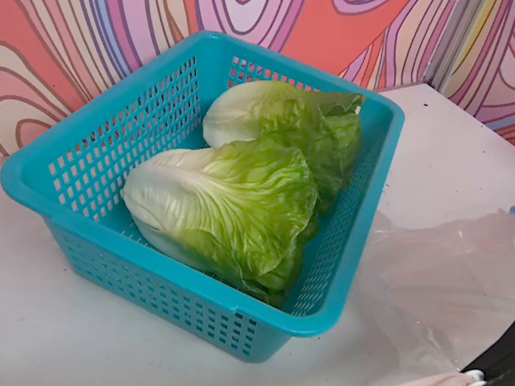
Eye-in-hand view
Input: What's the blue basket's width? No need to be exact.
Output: 26 cm
